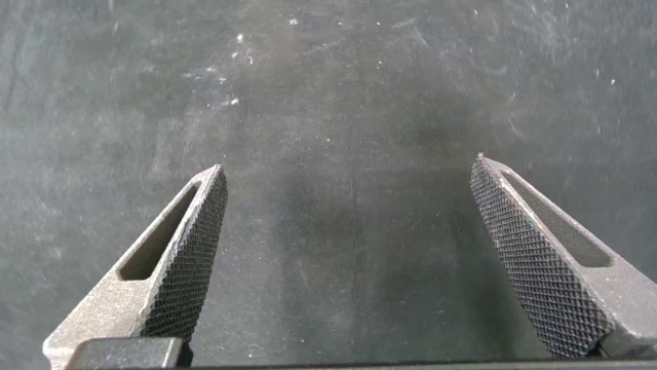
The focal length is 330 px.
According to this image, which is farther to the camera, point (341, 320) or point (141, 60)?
point (141, 60)

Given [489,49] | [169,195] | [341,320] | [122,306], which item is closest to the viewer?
[122,306]

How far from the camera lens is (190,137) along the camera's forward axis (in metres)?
0.212

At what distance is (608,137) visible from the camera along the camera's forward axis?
0.196 meters

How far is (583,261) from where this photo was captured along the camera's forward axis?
76mm

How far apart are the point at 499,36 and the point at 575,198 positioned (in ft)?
0.386

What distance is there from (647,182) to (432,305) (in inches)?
5.66

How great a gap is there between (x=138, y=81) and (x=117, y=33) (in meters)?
0.052

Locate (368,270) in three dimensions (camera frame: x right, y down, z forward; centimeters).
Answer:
(2.4, 4.6, 17.5)

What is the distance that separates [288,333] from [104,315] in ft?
0.372

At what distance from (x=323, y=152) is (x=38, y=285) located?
17.3 cm

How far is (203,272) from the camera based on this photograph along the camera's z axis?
99 mm

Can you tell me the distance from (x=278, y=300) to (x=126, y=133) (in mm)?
144

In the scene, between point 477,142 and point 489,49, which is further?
point 489,49

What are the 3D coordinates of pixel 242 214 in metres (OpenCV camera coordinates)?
(-0.045, 0.017, 0.187)

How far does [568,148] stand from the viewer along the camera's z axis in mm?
194

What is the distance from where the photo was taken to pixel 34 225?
0.191m

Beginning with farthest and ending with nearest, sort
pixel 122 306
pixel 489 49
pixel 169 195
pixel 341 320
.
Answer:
pixel 489 49, pixel 169 195, pixel 341 320, pixel 122 306

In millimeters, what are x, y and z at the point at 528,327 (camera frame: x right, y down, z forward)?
(104, 72, 165)

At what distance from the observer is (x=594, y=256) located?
0.078m

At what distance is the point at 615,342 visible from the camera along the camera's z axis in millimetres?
64

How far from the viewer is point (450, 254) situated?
6.95 inches

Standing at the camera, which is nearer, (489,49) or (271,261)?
(271,261)
